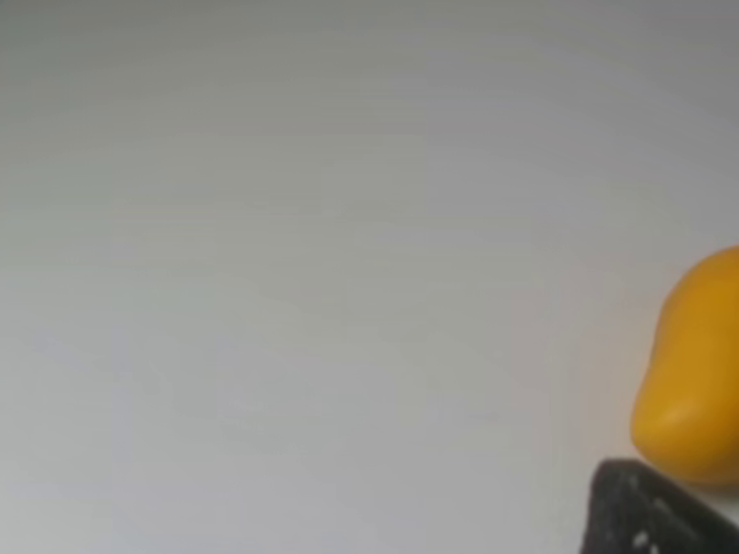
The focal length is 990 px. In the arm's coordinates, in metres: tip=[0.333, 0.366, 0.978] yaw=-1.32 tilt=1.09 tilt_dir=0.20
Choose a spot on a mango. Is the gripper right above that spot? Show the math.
Mango: pixel (692, 379)
Spot straight below the gripper: below the image
Offset right in the image ≈ 0.171 m
Offset up in the image ≈ 0.130 m
Image right, in the arm's axes = (cos(yaw), sin(yaw)) = (cos(-1.32), sin(-1.32)) = (0.248, -0.969)
Image up, in the arm's axes = (-sin(yaw), cos(yaw)) = (0.969, 0.248)
Move = offset right · image right + offset up · image up = 0.171 · (0.248, -0.969) + 0.130 · (0.969, 0.248) = (0.168, -0.133) m
Goal = tip + move = (0.333, 0.366) + (0.168, -0.133) = (0.501, 0.233) m
Length of the move = √(0.168² + (-0.133)²) = 0.214 m
Lined up (within 0.02 m)? 0.214 ≥ 0.02, so no
